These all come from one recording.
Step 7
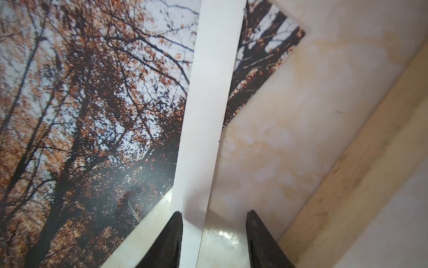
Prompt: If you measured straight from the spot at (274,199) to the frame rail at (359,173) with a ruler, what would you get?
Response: Approx. 48 mm.

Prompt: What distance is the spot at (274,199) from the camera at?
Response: Approx. 92 mm.

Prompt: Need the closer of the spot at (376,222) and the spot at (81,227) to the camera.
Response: The spot at (376,222).

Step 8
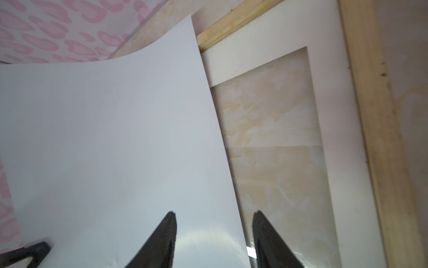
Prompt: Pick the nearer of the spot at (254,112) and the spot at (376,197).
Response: The spot at (376,197).

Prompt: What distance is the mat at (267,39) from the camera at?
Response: Approx. 167 mm.

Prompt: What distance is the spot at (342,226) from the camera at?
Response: Approx. 124 mm.

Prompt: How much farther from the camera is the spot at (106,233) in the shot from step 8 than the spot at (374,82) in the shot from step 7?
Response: 134 mm.

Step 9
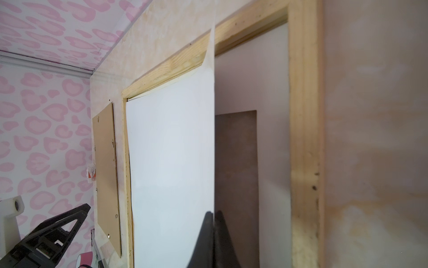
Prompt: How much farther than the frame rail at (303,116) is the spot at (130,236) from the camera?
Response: Approx. 221 mm.

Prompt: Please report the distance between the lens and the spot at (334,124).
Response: Approx. 91 mm.

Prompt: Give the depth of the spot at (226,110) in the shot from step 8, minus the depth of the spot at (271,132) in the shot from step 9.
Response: 78 mm.

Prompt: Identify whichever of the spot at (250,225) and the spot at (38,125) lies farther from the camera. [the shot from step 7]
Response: The spot at (38,125).

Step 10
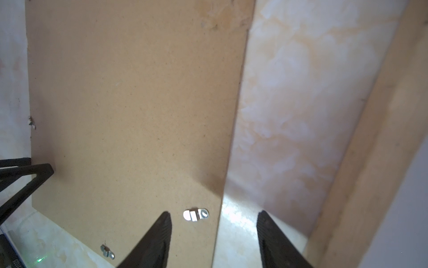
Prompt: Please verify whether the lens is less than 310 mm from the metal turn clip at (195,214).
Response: Yep.

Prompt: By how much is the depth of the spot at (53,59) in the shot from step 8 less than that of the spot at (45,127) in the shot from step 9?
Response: 128 mm.

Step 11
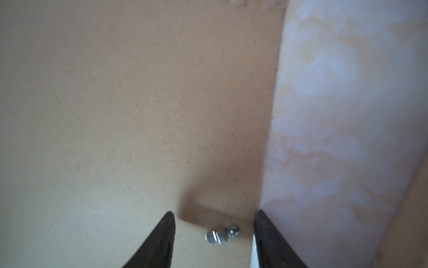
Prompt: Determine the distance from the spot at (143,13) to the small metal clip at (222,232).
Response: Approx. 148 mm.

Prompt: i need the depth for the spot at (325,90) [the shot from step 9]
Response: Approx. 94 mm.

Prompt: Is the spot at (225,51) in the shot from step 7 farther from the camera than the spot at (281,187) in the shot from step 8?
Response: Nope.

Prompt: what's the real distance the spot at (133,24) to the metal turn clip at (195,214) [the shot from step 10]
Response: Approx. 163 mm.

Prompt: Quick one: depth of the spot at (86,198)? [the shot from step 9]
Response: Approx. 750 mm.

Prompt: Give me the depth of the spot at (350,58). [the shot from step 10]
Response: Approx. 79 mm.

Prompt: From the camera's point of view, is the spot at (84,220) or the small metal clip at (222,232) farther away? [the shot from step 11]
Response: The spot at (84,220).

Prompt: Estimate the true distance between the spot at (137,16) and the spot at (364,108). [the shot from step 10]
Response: Approx. 175 mm.

